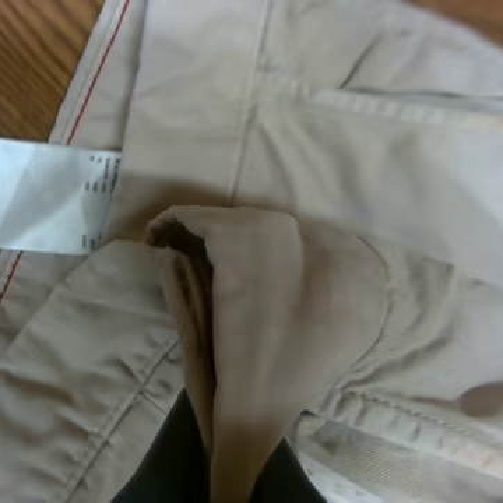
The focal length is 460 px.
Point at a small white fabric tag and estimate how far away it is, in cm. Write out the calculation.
Location: (49, 182)
Opposite edges: (41, 250), (53, 144)
Apparent size = sqrt((53 - 41)^2 + (250 - 144)^2) = 107 px
True size: about 3.6 cm
Depth = focal length * true size / apparent size = 460 * 3.6 / 107 = 15.5 cm
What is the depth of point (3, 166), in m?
0.149
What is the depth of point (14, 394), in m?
0.158
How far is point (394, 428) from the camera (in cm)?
19.2
